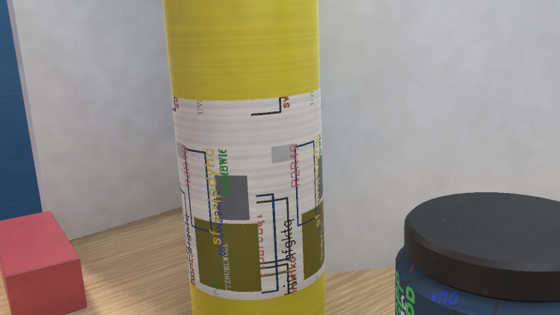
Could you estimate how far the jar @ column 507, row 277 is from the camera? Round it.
Around 0.19 m.
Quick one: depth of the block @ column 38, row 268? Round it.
Around 0.37 m.
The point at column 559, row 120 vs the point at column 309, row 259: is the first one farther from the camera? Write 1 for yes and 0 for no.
1
